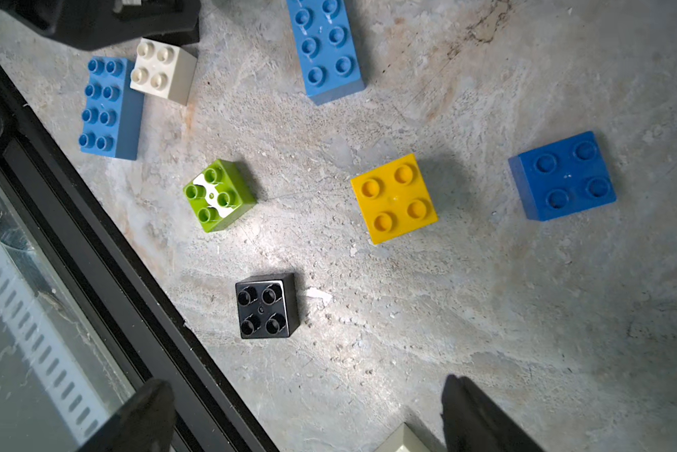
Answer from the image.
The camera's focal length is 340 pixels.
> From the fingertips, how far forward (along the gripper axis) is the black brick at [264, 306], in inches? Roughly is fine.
4 inches
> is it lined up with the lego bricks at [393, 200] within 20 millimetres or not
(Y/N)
N
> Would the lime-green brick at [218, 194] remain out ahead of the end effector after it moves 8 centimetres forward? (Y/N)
Y
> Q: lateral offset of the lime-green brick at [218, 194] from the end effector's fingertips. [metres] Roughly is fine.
Left: 0.05 metres
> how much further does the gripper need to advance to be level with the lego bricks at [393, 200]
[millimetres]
79 millimetres
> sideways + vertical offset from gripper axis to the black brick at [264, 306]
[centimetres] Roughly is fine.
Left: 2 centimetres, then down: 5 centimetres
